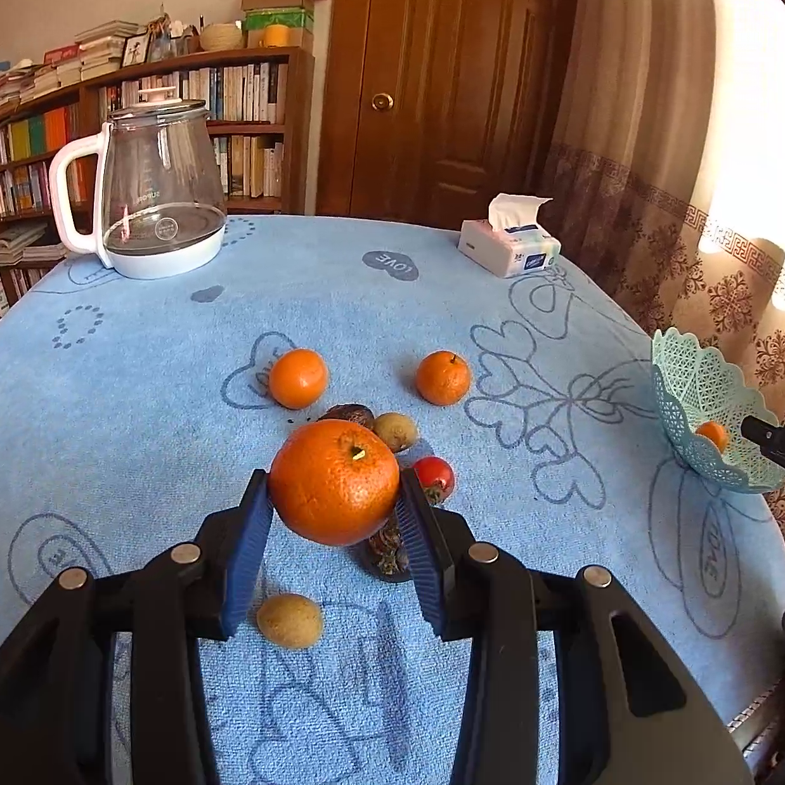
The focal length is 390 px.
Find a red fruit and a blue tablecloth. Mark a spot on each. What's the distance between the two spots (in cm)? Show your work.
Red fruit: at (435, 476), depth: about 20.5 cm
Blue tablecloth: at (136, 405), depth: about 24.6 cm
Difference in the image plane: about 19.6 cm
Depth difference = 24.6 - 20.5 = 4.1 cm
Distance = sqrt(difference in the image plane^2 + depth difference^2) = sqrt(19.6^2 + 4.1^2) = 20.0 cm
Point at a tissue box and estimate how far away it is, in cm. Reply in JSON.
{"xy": [510, 246], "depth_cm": 42.9}
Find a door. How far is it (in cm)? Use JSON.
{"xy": [440, 88], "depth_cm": 103.0}
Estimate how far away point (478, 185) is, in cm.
122.8
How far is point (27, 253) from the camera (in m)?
1.378
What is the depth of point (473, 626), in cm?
6.5
